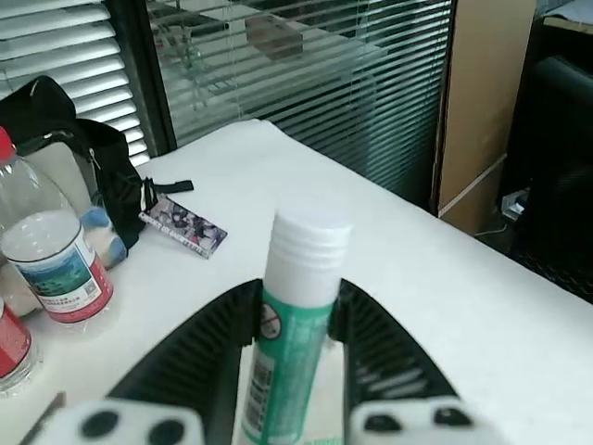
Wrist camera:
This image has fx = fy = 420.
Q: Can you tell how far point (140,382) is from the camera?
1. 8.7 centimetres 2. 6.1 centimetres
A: 1. 8.7 centimetres
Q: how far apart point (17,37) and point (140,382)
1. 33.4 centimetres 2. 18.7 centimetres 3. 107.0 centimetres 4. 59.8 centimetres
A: 4. 59.8 centimetres
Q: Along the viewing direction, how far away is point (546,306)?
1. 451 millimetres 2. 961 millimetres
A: 1. 451 millimetres
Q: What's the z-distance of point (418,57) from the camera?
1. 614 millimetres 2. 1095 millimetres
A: 2. 1095 millimetres
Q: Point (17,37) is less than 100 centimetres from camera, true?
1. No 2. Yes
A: 2. Yes
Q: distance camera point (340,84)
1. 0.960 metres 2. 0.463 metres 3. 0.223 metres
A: 1. 0.960 metres
